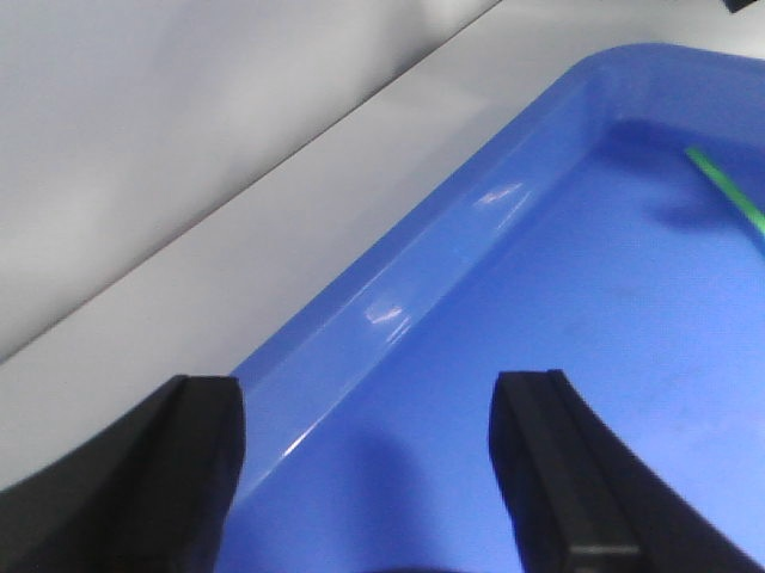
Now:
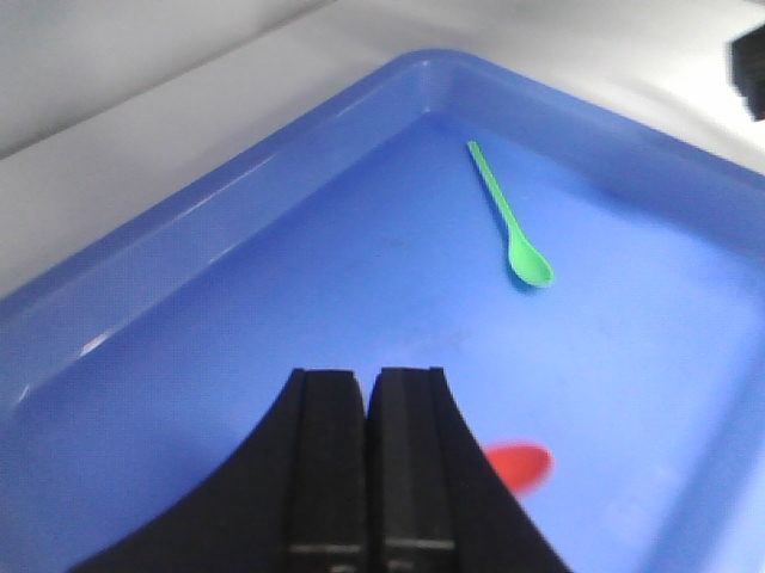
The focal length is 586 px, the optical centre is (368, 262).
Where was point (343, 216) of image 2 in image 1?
[545, 265]
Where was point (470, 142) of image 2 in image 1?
[688, 150]
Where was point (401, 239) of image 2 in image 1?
[628, 285]
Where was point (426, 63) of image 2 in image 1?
[611, 67]
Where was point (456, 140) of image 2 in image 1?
[666, 152]
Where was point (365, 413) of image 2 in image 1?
on the gripper
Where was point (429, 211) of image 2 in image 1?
[657, 245]
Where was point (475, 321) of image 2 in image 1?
out of view
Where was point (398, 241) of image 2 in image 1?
[625, 289]
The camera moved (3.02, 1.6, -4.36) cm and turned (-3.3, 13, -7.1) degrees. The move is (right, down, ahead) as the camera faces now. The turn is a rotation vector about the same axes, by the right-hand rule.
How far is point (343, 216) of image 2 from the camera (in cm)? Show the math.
Match in image 1: (545, 265)
Lens distortion: small
With the camera's turn undone = (545, 265) rotated by (3.3, -13, 7.1) degrees = (408, 245)
Shift in x = 408 - 343 = 65 px
Pixels from centre = 408 - 368 = 40 px
Depth = (focal length × move right - pixels from centre × move ahead) / shift = (586 × 3.02 - 40 × (-4.36)) / 65 = (1769.72 - (-174.4)) / 65 = 1944.12 / 65 = 29.9 cm
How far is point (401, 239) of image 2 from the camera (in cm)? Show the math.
Match in image 1: (628, 285)
Lens distortion: small
With the camera's turn undone = (628, 285) rotated by (3.3, -13, 7.1) degrees = (479, 273)
Shift in x = 479 - 401 = 78 px
Pixels from centre = 479 - 368 = 111 px
Depth = (focal length × move right - pixels from centre × move ahead) / shift = (586 × 3.02 - 111 × (-4.36)) / 78 = (1769.72 - (-483.96)) / 78 = 2253.68 / 78 = 28.9 cm
